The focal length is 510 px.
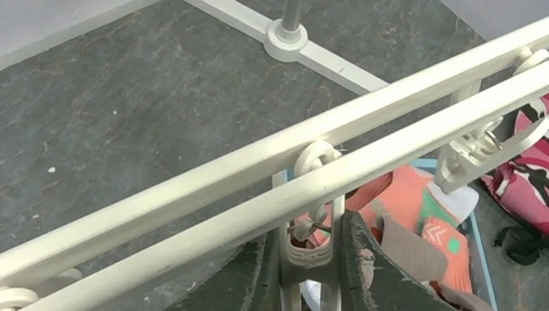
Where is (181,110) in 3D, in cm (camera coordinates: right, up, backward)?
(-11.3, 5.6, -63.7)

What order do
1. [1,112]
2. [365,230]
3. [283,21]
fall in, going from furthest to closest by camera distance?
[283,21], [1,112], [365,230]

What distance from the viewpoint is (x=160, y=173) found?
0.590m

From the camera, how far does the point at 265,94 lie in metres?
0.669

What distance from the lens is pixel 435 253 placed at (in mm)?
467

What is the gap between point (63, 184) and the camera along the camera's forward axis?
0.565 meters

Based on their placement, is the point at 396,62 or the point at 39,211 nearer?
the point at 39,211

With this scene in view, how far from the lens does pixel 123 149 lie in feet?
1.958

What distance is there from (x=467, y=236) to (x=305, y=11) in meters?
0.414

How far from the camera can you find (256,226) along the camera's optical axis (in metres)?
0.114

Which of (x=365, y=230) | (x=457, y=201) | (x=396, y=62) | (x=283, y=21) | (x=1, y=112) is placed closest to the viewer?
(x=365, y=230)

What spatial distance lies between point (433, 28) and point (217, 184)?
75.8 centimetres

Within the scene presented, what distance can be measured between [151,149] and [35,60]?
0.608 ft

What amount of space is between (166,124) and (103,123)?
7.1cm

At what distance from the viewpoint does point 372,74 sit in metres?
0.692

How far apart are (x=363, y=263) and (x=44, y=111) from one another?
0.581m

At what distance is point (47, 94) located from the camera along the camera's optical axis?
0.618 m

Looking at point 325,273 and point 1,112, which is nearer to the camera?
point 325,273

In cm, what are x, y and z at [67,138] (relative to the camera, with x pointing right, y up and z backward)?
(-23.3, 1.9, -59.3)

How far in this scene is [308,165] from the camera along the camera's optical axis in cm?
12.0

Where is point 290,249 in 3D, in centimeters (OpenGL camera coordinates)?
(0.4, -2.3, -12.5)

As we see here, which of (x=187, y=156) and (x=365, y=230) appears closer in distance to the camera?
(x=365, y=230)

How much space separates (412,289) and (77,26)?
2.201 ft
